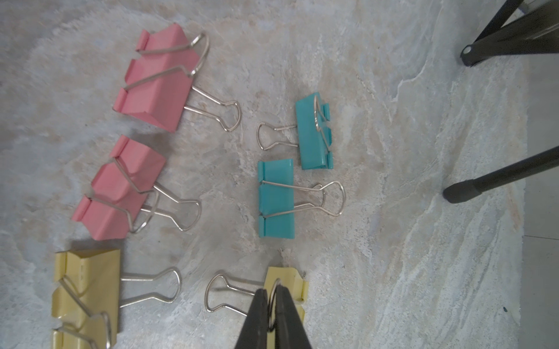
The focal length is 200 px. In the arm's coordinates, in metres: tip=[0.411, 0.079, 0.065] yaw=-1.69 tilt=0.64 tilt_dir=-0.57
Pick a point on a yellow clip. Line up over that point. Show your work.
Yellow clip: at (287, 279)
Spot straight below the gripper: (250, 267)
Gap right in the image ≈ 0.024 m
Gap up in the image ≈ -0.007 m
Image right, in the arm's axes = (cos(yaw), sin(yaw)) = (cos(-1.69), sin(-1.69)) = (-0.119, -0.993)
Image up, in the arm's axes = (-sin(yaw), cos(yaw)) = (0.993, -0.119)
Move = gap right · image right + gap up · image up = 0.024 · (-0.119, -0.993) + (-0.007) · (0.993, -0.119) = (-0.010, -0.023) m
Target = tip + move = (0.411, 0.079) + (-0.010, -0.023) = (0.401, 0.056) m
Length of the move = √((-0.010)² + (-0.023)²) = 0.025 m
Lined up before moving (within 0.02 m)? 0.025 ≥ 0.02, so no
